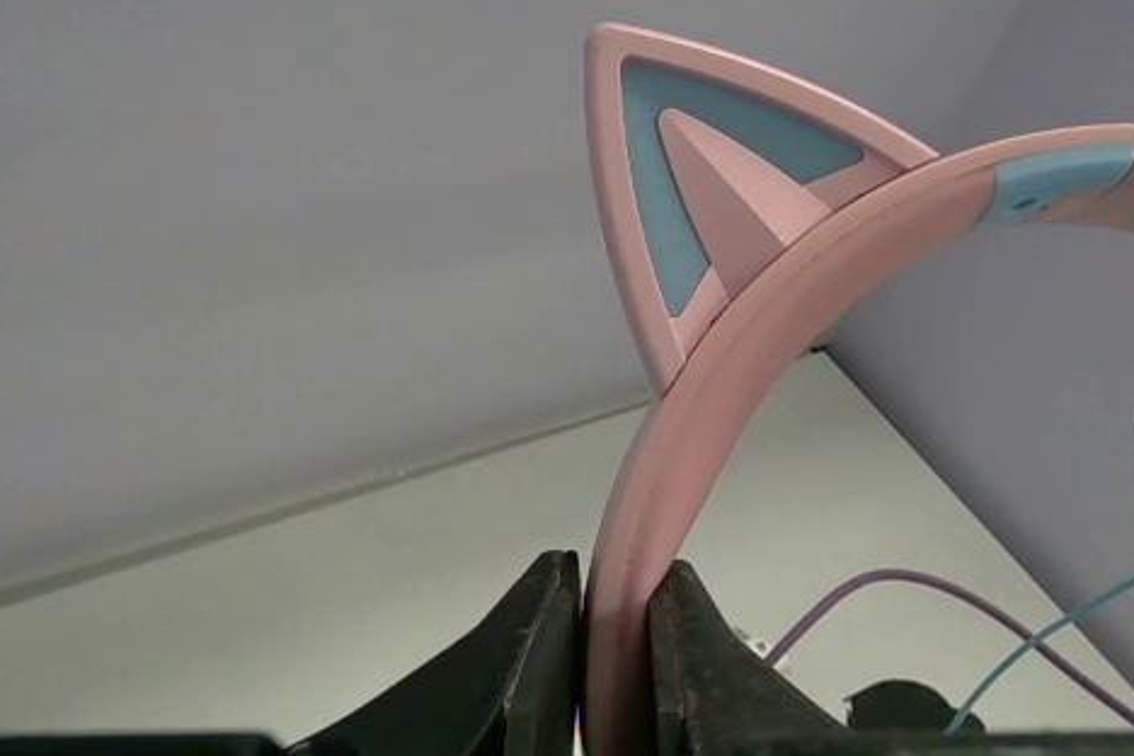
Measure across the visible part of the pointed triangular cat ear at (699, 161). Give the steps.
Actual size: about 4.1 cm
Edge pixels: (592, 37), (779, 253)
Apparent size = sqrt((779 - 592)^2 + (253 - 37)^2) = 286 px
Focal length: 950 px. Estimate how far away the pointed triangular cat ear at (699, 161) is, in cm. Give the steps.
Distance from the camera = focal length * actual size / apparent size = 950 * 4.1 / 286 = 13.6 cm
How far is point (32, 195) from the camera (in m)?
0.487
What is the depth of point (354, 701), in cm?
69.8
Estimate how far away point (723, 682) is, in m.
0.092
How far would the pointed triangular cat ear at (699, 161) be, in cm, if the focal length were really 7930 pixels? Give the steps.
Distance from the camera = focal length * actual size / apparent size = 7930 * 4.1 / 286 = 113.7 cm
